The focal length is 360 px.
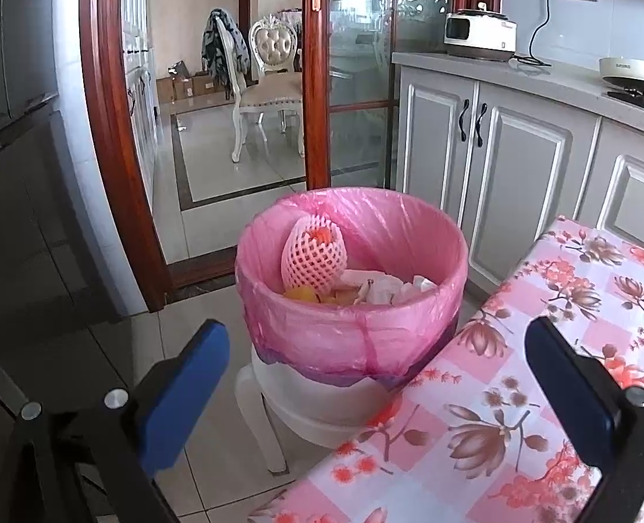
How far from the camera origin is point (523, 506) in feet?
0.625

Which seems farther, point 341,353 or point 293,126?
point 293,126

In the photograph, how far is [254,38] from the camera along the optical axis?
115.01 inches

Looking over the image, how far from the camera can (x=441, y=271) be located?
0.395 m

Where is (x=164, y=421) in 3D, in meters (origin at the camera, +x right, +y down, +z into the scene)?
(-0.039, 0.039, 0.075)

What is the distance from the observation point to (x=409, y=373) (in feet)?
1.080

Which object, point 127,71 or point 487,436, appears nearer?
point 487,436

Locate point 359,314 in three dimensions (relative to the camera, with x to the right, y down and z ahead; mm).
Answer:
(28, 41, 275)

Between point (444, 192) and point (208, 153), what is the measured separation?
7.204 ft

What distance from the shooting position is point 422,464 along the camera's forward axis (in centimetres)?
24.0

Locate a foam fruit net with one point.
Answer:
(313, 261)

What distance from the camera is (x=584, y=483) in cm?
18.7

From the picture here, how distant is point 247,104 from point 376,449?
2444 mm

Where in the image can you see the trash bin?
(350, 282)

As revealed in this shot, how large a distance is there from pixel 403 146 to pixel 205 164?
5.775ft

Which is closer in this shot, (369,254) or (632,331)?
(632,331)

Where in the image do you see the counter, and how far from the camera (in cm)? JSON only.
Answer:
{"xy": [495, 427], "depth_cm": 25.3}

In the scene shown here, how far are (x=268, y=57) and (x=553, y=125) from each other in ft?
10.238

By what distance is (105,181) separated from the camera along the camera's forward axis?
967 millimetres

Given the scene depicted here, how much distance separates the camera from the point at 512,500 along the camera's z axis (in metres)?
0.197
